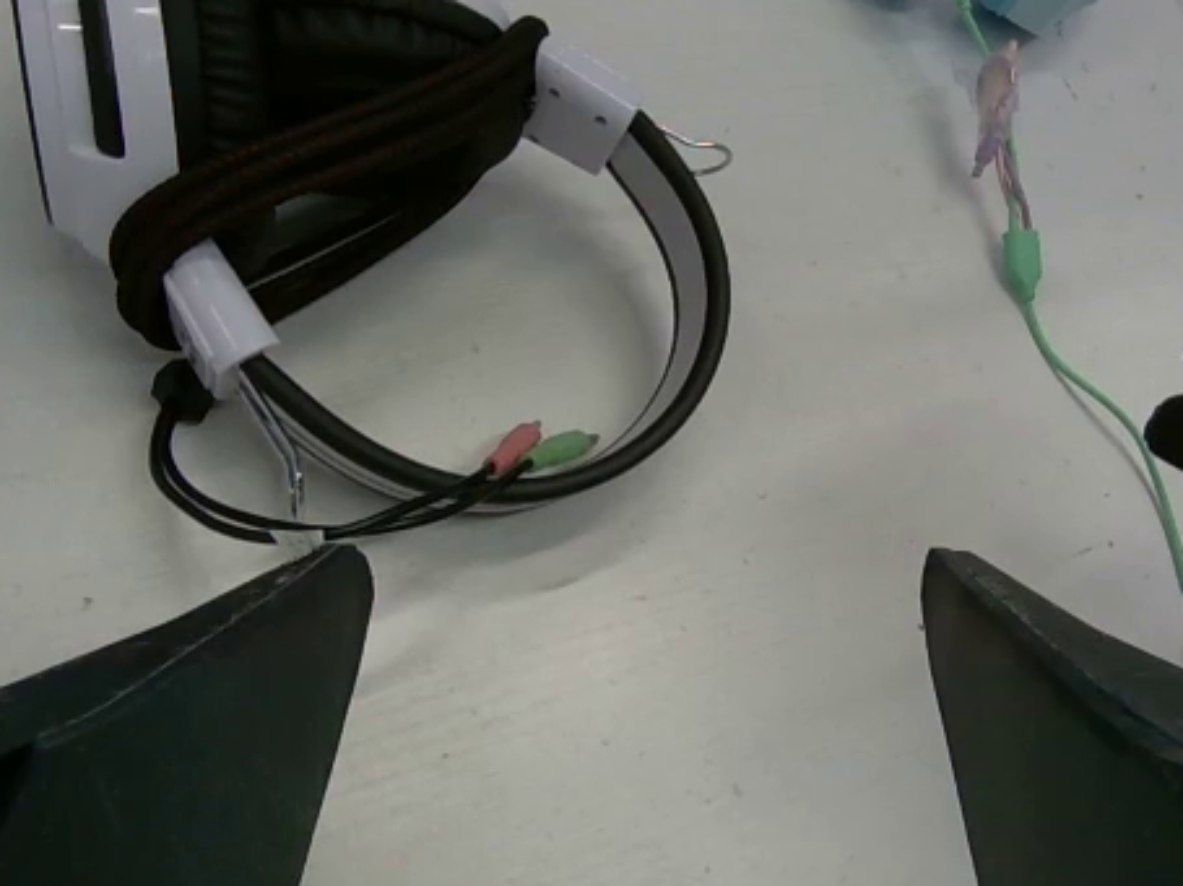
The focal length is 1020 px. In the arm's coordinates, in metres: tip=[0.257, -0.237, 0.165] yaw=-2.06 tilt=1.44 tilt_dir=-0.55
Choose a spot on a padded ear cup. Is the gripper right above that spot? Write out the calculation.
Padded ear cup: pixel (219, 102)
Going straight down, the gripper lands at: (455, 790)
Error right in the picture ~ -0.087 m
Error up in the picture ~ 0.131 m
Picture right, in the arm's axes = (cos(yaw), sin(yaw)) = (cos(-2.06), sin(-2.06)) = (-0.470, -0.883)
Picture up, in the arm's axes = (-sin(yaw), cos(yaw)) = (0.883, -0.470)
Move = error right * picture right + error up * picture up = -0.087 * (-0.470, -0.883) + 0.131 * (0.883, -0.470) = (0.157, 0.015) m
New position = tip + move = (0.257, -0.237) + (0.157, 0.015) = (0.414, -0.222) m
Distance to move = sqrt(0.157**2 + 0.015**2) = 0.158 m
Lined up (within 0.02 m)? 0.158 >= 0.02, so no
